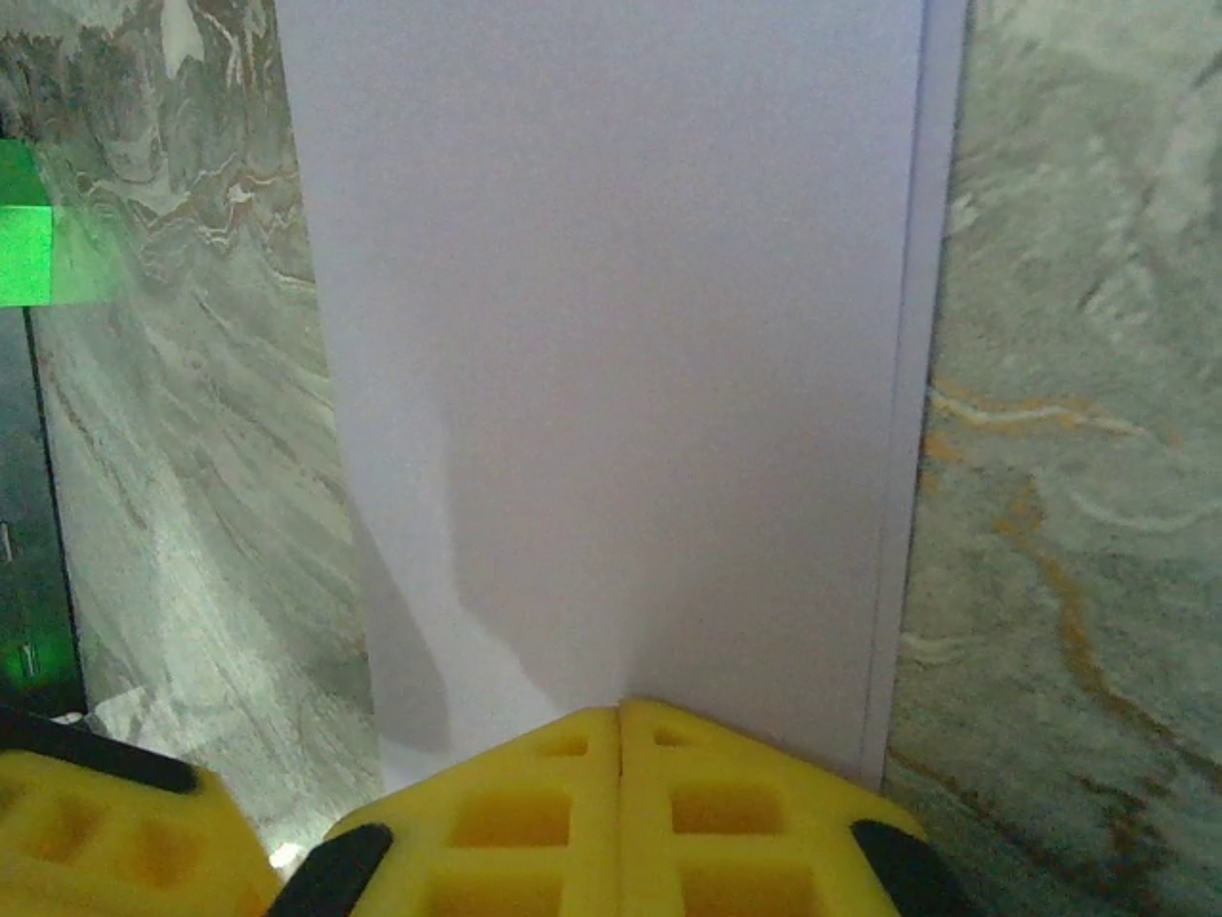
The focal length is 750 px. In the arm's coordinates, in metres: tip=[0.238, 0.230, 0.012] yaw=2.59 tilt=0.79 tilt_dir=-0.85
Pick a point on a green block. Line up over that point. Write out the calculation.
Green block: pixel (27, 220)
Where the gripper would land: (633, 734)
Offset right in the image ≈ -0.260 m
Offset up in the image ≈ 0.082 m
Image right, in the arm's axes = (cos(yaw), sin(yaw)) = (cos(2.59), sin(2.59)) = (-0.852, 0.524)
Image up, in the arm's axes = (-sin(yaw), cos(yaw)) = (-0.524, -0.852)
Move = offset right · image right + offset up · image up = -0.260 · (-0.852, 0.524) + 0.082 · (-0.524, -0.852) = (0.179, -0.206) m
Target = tip + move = (0.238, 0.230) + (0.179, -0.206) = (0.417, 0.024) m
Length of the move = √(0.179² + (-0.206)²) = 0.273 m
Already lined up (within 0.02 m)? 0.273 ≥ 0.02, so no
